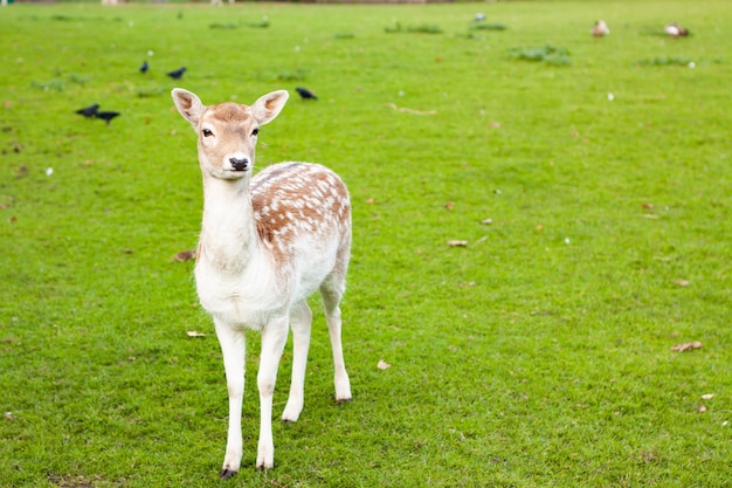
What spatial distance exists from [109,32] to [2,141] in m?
8.21

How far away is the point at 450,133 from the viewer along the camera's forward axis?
13.6 metres

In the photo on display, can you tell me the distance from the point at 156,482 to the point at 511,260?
5.18 metres

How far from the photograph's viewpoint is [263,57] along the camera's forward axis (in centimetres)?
1777

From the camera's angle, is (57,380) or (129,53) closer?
(57,380)

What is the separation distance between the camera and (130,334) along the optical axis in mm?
7547

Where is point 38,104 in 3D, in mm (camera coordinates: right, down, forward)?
(-5888, -2498, 14750)

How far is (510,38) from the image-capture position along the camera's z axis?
2023 cm

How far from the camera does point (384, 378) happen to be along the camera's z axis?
271 inches

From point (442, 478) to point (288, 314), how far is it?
4.96ft

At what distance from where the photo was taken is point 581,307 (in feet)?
27.0

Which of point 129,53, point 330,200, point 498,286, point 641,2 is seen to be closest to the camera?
point 330,200

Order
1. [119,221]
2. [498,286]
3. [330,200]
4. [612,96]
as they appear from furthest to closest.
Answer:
[612,96] > [119,221] > [498,286] > [330,200]

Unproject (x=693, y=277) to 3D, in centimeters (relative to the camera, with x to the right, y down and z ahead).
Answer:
(354, 37, 888)

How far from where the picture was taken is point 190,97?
532 cm

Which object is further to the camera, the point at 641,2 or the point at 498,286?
the point at 641,2

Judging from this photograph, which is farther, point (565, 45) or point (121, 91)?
point (565, 45)

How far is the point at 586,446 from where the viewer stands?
5879mm

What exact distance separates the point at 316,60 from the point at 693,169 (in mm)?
8574

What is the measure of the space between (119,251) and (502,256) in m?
4.43

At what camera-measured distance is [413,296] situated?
8.47 metres

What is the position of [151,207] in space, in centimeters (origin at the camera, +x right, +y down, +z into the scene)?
(-285, -48, 1090)

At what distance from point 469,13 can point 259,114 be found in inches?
886
